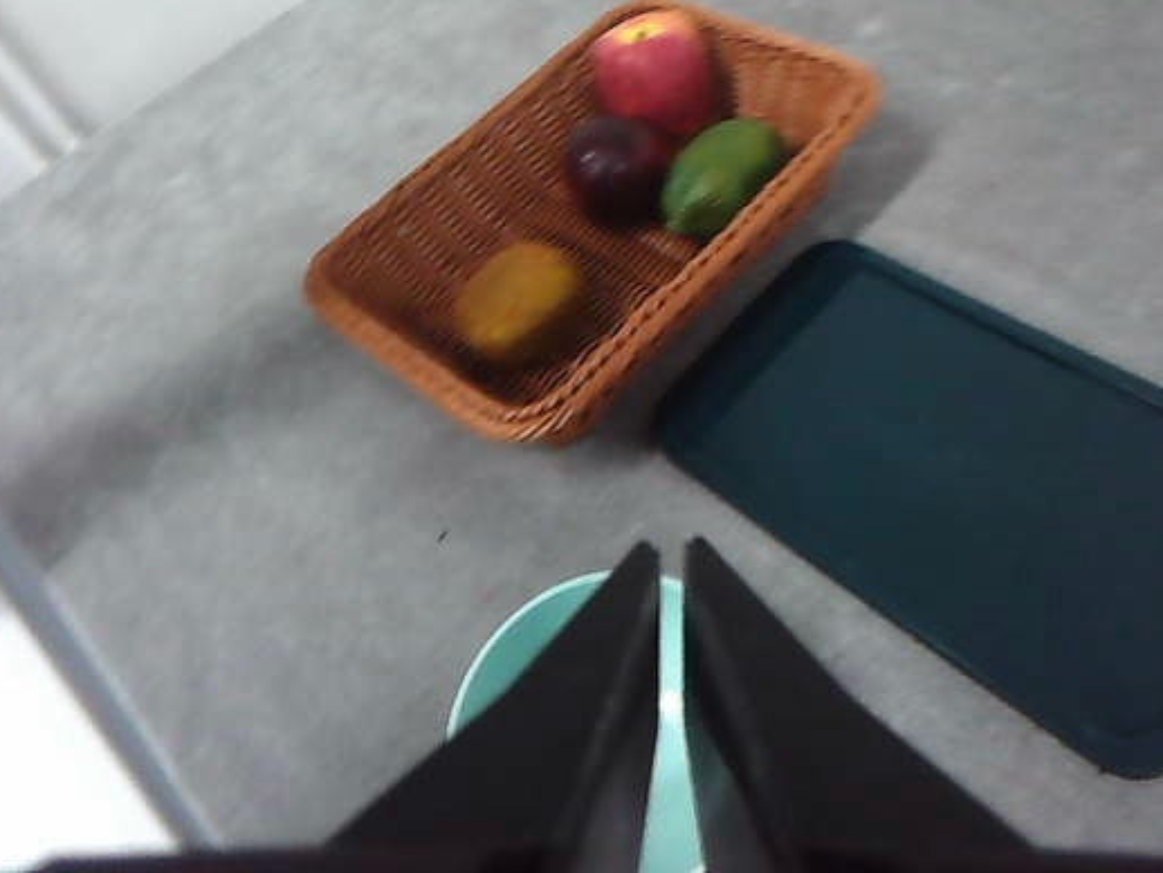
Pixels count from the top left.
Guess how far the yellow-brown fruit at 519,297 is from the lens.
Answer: 50.8 centimetres
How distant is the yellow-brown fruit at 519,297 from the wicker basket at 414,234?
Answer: 10.3 centimetres
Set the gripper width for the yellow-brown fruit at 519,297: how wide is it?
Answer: 6.9 centimetres
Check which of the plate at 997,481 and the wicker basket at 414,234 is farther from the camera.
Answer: the wicker basket
